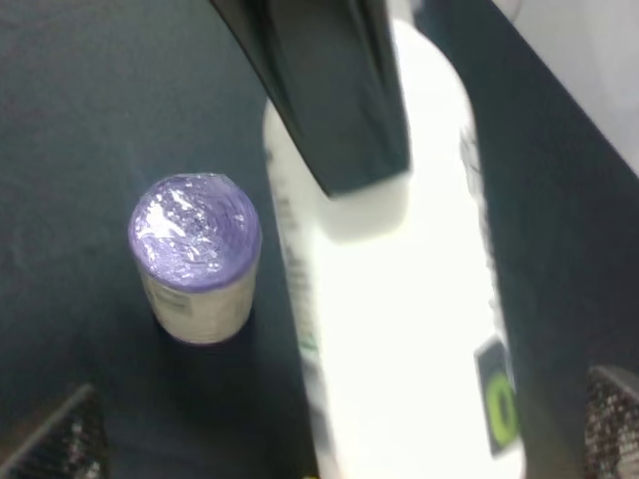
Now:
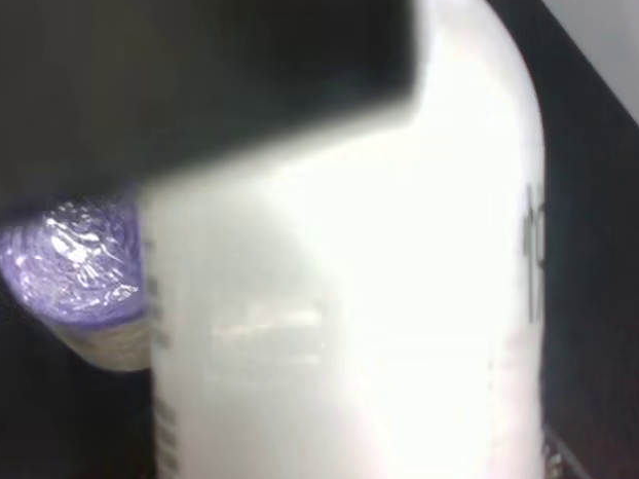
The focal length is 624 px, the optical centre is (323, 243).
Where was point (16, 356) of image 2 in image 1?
[120, 332]
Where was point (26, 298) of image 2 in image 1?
[152, 268]
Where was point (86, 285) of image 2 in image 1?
[193, 260]
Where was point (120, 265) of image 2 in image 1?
[215, 247]
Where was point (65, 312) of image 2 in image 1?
[179, 279]
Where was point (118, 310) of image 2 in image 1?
[215, 278]
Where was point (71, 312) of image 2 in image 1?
[183, 279]
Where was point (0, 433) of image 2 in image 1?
[108, 390]
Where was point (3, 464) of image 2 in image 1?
[111, 414]
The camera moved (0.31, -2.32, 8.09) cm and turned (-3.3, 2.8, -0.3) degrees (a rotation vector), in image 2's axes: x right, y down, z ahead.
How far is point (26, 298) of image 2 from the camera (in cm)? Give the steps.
Match in image 1: (152, 268)
Lens distortion: small
Without the rotation = (152, 268) rotated by (3.3, -2.8, 0.3) degrees = (119, 231)
Parallax in x = 119 - 26 = 93 px
Pixels from centre = 119 - 323 = -204 px
Depth = (focal length * move right - pixels from centre * move ahead) / parallax = (624 * 0.31 - (-204) * 8.09) / 93 = (193.44 - (-1650.36)) / 93 = 1843.8 / 93 = 19.8 cm
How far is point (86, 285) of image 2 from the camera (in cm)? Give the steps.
Match in image 1: (193, 260)
Lens distortion: small
Without the rotation = (193, 260) rotated by (3.3, -2.8, 0.3) degrees = (161, 223)
Parallax in x = 161 - 86 = 75 px
Pixels from centre = 161 - 323 = -162 px
Depth = (focal length * move right - pixels from centre * move ahead) / parallax = (624 * 0.31 - (-162) * 8.09) / 75 = (193.44 - (-1310.58)) / 75 = 1504.02 / 75 = 20.1 cm
